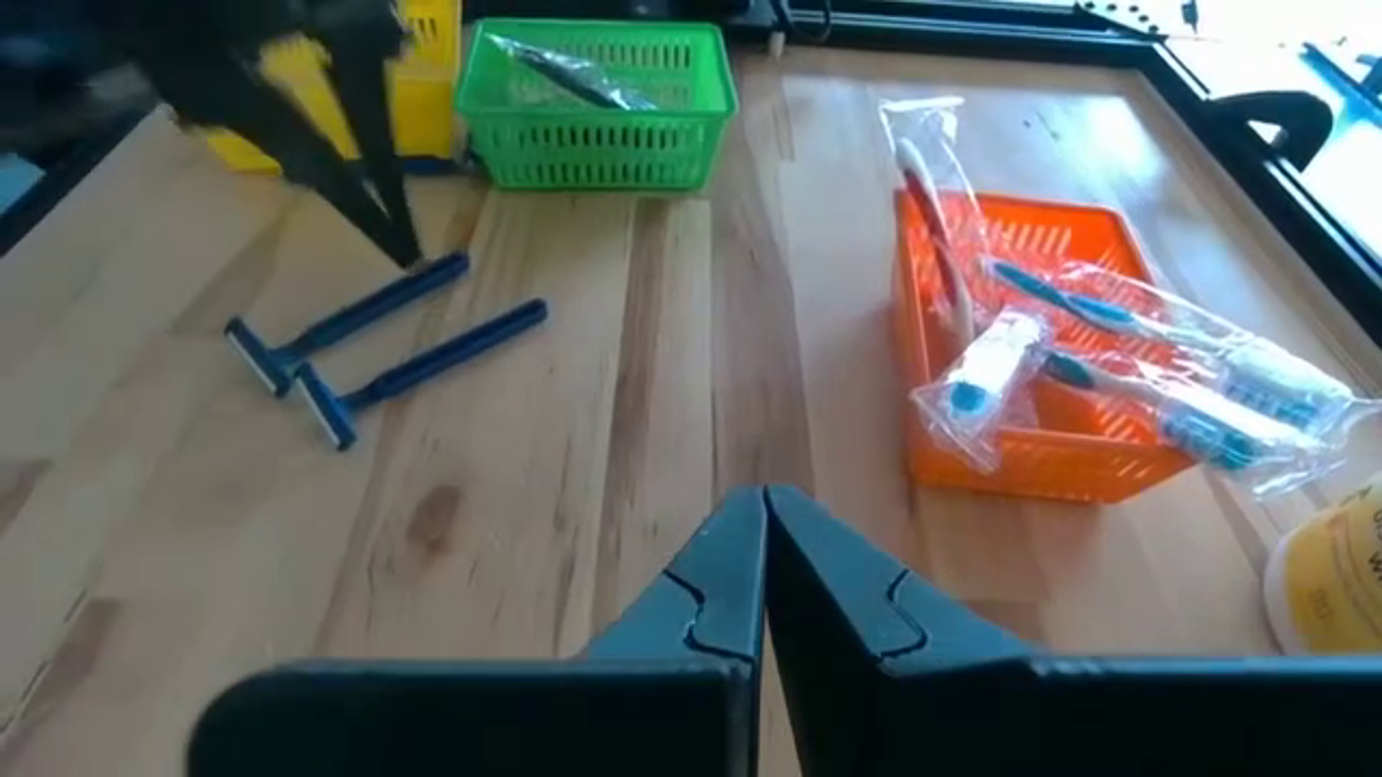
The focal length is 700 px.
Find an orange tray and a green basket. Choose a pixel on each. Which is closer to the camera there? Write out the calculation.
Orange tray: at (1087, 456), depth: about 25.8 cm
Green basket: at (549, 141), depth: about 39.3 cm
Comparison: 25.8 < 39.3
Answer: orange tray
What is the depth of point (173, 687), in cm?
22.8
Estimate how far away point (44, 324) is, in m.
0.324
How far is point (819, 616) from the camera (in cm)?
7.2
